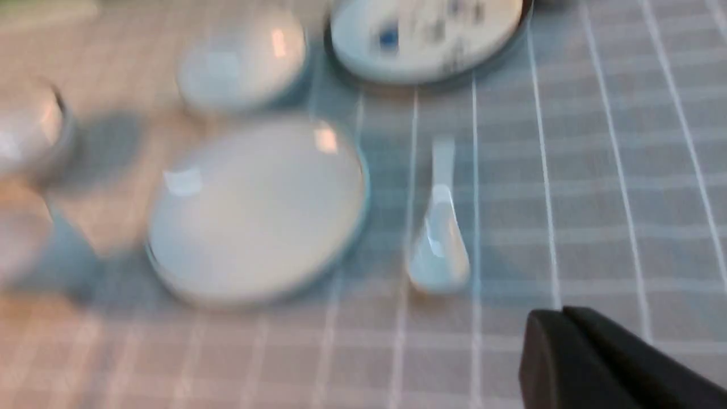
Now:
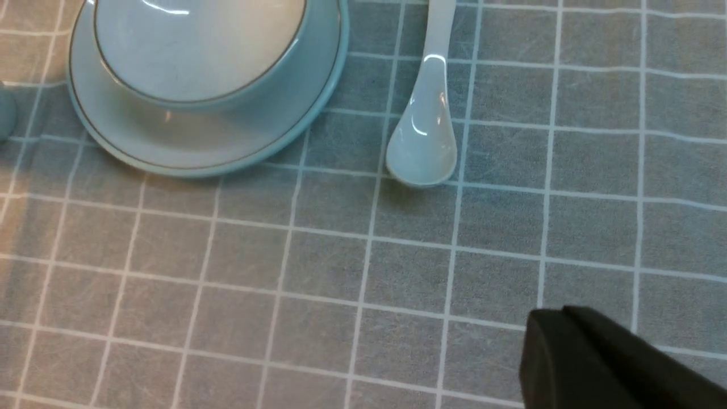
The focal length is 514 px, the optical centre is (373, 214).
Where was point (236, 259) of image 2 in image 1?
[282, 373]
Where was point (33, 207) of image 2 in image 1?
[108, 342]
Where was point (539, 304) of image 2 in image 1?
hidden
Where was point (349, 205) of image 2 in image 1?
[379, 316]
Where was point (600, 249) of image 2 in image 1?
hidden
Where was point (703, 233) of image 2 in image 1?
[704, 312]
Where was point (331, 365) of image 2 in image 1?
out of view
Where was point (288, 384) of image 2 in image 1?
out of view
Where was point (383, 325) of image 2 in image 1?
out of view
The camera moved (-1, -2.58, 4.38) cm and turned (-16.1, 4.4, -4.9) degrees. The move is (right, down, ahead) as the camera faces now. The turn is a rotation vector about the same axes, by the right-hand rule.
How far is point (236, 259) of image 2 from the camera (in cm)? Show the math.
In image 1: (282, 373)
Lens distortion: small
Without the rotation = (282, 373) rotated by (16.1, -4.4, 4.9) degrees = (238, 216)
Disparity in y = 216 − 259 = -43 px
Pixels from centre = 216 − 214 = 2 px
Depth = (focal length × move down − pixels from centre × move ahead) ÷ disparity = (514 × (-2.58) − 2 × 4.38) ÷ (-43) = (-1326.12 − 8.76) ÷ (-43) = -1334.88 ÷ (-43) = 31.0 cm
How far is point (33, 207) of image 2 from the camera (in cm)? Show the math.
In image 1: (108, 342)
Lens distortion: small
Without the rotation = (108, 342) rotated by (16.1, -4.4, 4.9) degrees = (59, 172)
Disparity in y = 172 − 207 = -35 px
Pixels from centre = 172 − 214 = -42 px
Depth = (focal length × move down − pixels from centre × move ahead) ÷ disparity = (514 × (-2.58) − (-42) × 4.38) ÷ (-35) = (-1326.12 − (-183.96)) ÷ (-35) = -1142.16 ÷ (-35) = 32.6 cm
